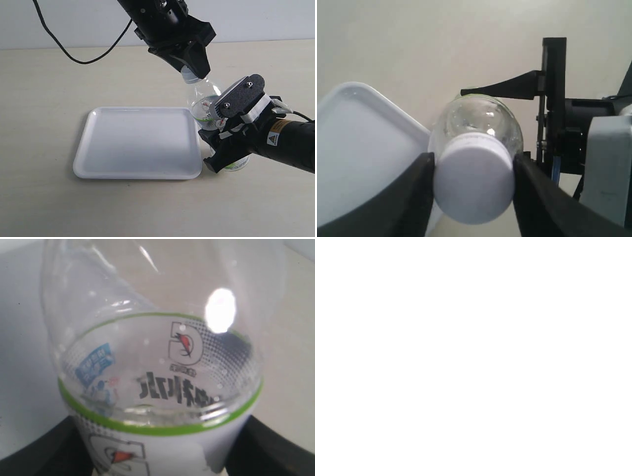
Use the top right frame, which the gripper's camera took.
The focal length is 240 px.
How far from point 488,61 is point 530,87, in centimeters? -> around 16.9 centimeters
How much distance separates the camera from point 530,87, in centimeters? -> around 21.5 centimeters
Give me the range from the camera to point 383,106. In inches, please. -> around 12.0 inches
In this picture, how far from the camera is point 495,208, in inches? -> around 2.8 inches
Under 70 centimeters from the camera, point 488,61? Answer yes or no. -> yes
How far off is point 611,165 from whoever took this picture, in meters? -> around 0.136 meters
